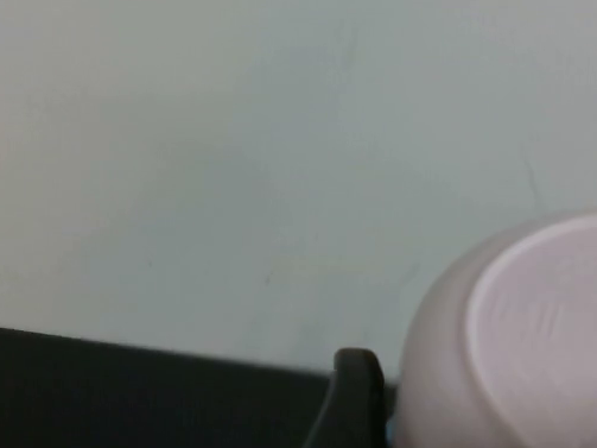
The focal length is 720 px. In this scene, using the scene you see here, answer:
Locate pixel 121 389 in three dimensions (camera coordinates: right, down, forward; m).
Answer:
(-0.168, 0.157, 0.692)

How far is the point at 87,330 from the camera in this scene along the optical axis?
730mm

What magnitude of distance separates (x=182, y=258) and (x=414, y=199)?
9.26 inches

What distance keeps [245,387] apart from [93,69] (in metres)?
0.362

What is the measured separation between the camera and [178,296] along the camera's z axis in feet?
2.400

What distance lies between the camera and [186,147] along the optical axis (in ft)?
2.122

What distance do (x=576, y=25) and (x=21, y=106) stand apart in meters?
0.472

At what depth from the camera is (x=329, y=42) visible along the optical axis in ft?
1.998

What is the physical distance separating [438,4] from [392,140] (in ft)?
0.418

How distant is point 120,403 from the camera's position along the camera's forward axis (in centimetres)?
67.3

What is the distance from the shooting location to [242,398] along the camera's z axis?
0.747m

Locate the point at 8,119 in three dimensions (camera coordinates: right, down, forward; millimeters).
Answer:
(-240, -87, 609)

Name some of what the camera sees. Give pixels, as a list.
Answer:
- pale pink cup [557,366]

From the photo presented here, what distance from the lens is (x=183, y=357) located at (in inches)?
30.51

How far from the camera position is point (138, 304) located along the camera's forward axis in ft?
2.389
